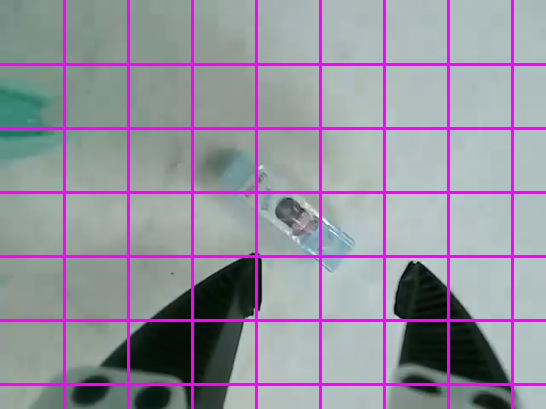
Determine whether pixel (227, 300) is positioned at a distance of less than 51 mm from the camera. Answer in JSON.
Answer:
{"estimate": false}
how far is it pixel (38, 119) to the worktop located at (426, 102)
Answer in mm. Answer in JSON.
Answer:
{"estimate_mm": 161}
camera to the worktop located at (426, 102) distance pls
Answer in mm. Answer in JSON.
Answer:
{"estimate_mm": 172}
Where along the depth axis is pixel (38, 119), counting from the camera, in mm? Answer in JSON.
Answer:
{"estimate_mm": 150}
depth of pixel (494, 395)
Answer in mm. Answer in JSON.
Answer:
{"estimate_mm": 76}
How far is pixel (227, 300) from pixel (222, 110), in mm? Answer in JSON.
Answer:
{"estimate_mm": 83}
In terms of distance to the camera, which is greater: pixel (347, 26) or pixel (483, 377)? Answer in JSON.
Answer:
{"estimate": "pixel (347, 26)"}
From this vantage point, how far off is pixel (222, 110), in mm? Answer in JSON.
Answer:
{"estimate_mm": 158}
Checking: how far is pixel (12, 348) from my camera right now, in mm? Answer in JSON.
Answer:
{"estimate_mm": 164}
